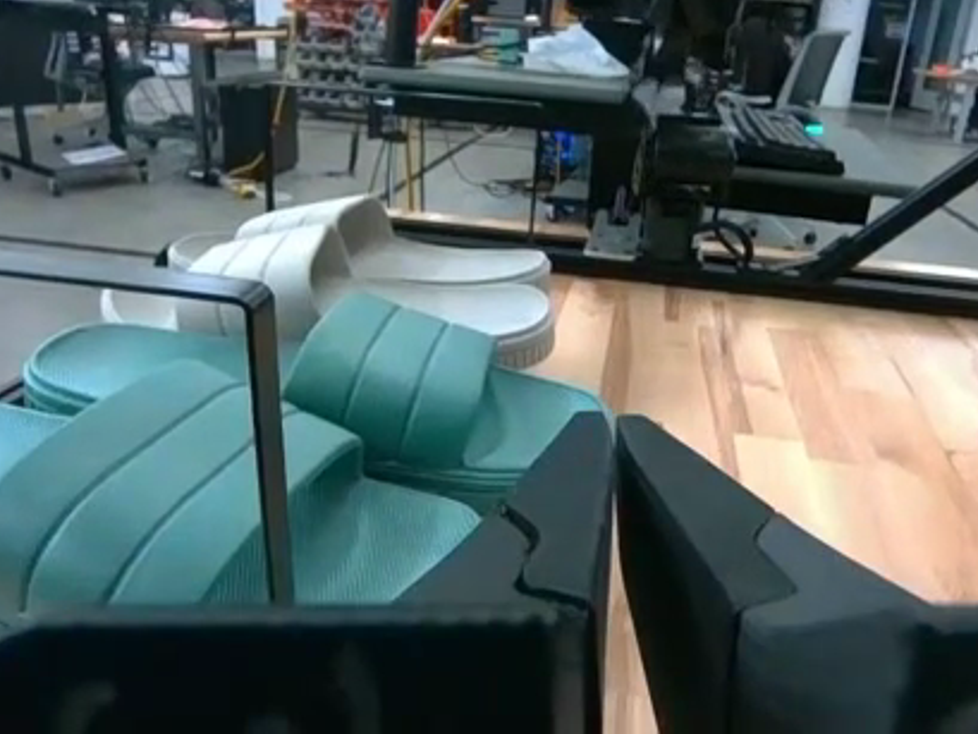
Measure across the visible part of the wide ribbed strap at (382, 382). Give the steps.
Real span ≈ 8.3 cm
Opposite edges: (300, 353), (474, 414)
Span in pixels = √((474 − 300)² + (414 − 353)²) = 184 px
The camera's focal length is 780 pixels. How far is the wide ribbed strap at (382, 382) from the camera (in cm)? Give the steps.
Depth = focal length × real span / span in pixels = 780 × 8.3 / 184 = 35.2 cm
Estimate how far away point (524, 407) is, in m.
0.388
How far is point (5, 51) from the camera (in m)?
3.886
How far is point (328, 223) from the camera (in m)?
0.514
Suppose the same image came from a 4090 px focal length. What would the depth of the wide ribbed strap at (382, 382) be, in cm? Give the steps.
Depth = focal length × real span / span in pixels = 4090 × 8.3 / 184 = 184.5 cm
